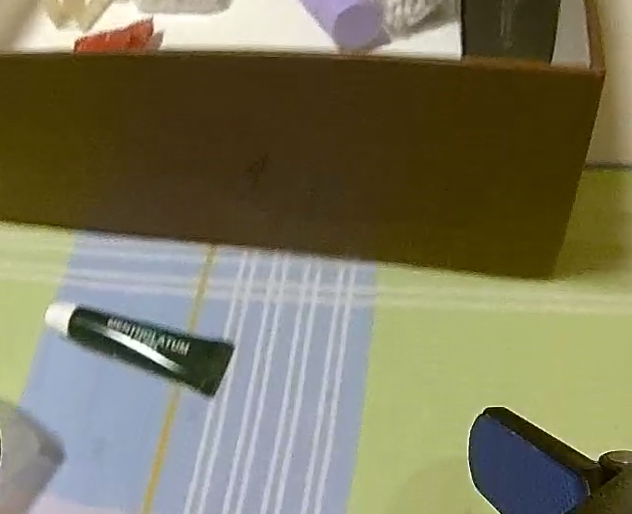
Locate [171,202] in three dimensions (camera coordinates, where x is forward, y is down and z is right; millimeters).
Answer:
(296, -23, -60)

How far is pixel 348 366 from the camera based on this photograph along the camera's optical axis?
283mm

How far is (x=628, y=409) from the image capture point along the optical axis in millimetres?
256

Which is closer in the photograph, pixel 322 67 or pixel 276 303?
pixel 322 67

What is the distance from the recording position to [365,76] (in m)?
0.21

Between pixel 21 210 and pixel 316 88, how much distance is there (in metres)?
0.19

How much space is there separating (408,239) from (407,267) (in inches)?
0.88

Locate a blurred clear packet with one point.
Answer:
[10,446]

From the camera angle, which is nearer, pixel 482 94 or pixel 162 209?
pixel 482 94

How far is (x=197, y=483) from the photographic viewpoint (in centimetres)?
26.3

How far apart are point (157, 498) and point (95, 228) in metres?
0.13

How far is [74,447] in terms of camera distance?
0.28 meters

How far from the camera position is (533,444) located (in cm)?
11.1

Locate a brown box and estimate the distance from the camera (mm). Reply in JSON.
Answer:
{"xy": [219, 150], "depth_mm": 257}

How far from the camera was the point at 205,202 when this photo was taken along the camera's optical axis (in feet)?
0.95

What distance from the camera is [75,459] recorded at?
274 millimetres

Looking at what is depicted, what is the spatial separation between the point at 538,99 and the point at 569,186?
4.4 cm

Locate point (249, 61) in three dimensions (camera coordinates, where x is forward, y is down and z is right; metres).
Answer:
(0.214, -0.060, -0.020)

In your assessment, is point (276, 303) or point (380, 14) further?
point (380, 14)

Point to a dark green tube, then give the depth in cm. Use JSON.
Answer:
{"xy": [140, 344], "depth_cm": 28.7}
